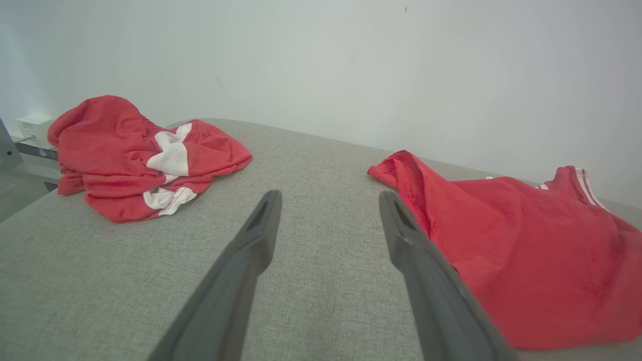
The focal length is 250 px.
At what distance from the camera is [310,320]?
0.178m

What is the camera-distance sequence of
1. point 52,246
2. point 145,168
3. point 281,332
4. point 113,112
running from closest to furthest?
point 281,332 → point 52,246 → point 145,168 → point 113,112

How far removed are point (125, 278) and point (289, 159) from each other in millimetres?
231

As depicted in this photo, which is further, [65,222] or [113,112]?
[113,112]

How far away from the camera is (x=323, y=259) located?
21.8cm

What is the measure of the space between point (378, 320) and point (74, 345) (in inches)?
8.09

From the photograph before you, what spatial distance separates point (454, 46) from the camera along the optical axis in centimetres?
52.4

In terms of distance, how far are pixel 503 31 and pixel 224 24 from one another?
2.006 ft

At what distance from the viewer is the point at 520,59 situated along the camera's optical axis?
52.2 centimetres

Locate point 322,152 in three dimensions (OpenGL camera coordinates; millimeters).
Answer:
(0, 62, -395)

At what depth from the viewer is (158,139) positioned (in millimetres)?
264

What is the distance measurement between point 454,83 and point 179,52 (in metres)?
0.666

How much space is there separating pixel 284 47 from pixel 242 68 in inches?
4.67

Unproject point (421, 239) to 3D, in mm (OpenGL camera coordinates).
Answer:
(32, -16, -79)

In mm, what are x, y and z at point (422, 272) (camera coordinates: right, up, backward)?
(29, -24, -70)

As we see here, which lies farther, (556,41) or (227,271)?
(556,41)

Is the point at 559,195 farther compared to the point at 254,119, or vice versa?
the point at 254,119

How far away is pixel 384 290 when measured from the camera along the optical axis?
20.3 centimetres

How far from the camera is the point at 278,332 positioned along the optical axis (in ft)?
0.557

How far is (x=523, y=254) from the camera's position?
0.244 meters

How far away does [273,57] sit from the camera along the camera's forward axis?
571 mm

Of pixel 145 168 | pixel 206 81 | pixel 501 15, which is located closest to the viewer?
pixel 145 168

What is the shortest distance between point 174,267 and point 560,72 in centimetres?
81.0
